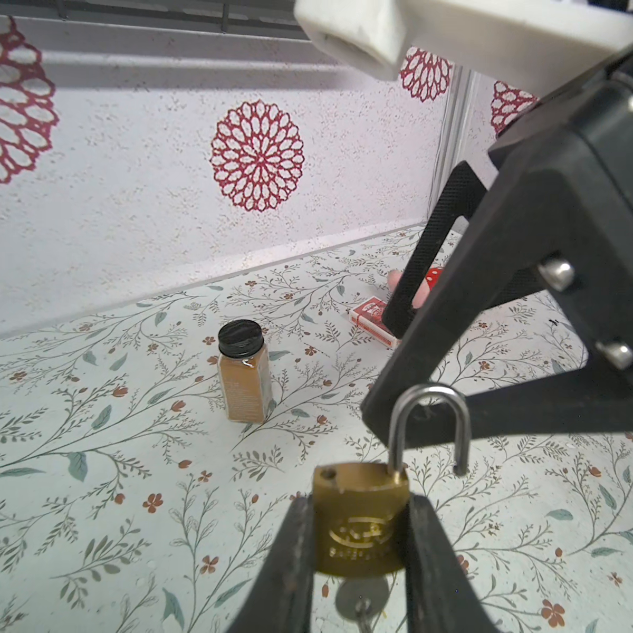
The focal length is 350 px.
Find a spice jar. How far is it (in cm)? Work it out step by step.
Position in the image: (243, 367)
Edge pixels: (238, 320), (249, 422)
Size in pixels = sqrt((249 - 238)^2 + (422 - 320)^2) = 103 px
Actual size ≈ 10.8 cm
Distance = focal length * actual size / size in pixels = 350 * 10.8 / 103 = 36.7 cm
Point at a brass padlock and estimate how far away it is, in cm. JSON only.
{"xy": [360, 493], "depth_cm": 8.7}
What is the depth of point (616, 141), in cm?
5.8
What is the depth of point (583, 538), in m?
0.327
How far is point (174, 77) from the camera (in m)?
0.491
